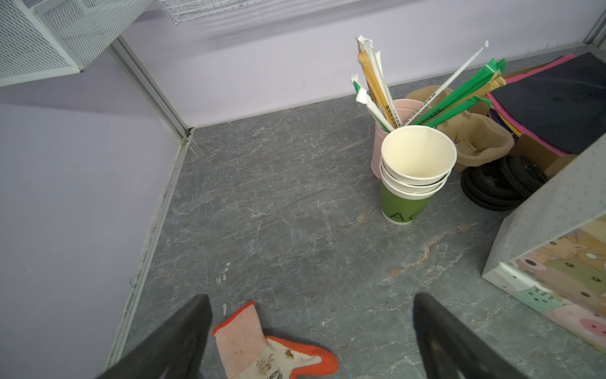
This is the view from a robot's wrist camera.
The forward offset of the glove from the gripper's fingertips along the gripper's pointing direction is 3.8 in.
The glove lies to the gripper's left.
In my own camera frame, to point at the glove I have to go down.
